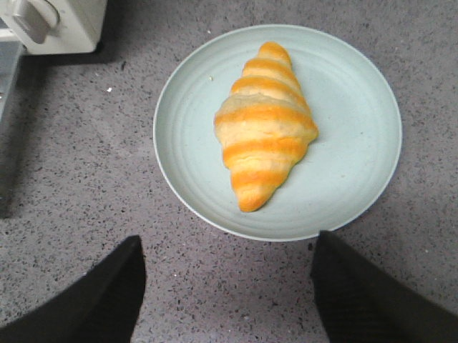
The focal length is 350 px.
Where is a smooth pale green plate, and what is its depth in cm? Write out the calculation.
Pixel: (346, 169)
Opposite edges: (154, 132), (401, 132)
Apparent size = 401 − 154 = 247 px
True size ≈ 20.0 cm
Distance = focal length × true size / apparent size = 350 × 20.0 / 247 = 28.3 cm
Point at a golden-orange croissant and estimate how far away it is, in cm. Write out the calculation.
Pixel: (266, 128)
Opposite edges: (219, 141), (309, 108)
Apparent size = √((309 − 219)² + (141 − 108)²) = 96 px
True size ≈ 7.8 cm
Distance = focal length × true size / apparent size = 350 × 7.8 / 96 = 28.4 cm
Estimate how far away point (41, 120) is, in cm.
33.6
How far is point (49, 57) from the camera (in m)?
0.37
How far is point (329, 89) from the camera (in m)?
0.32
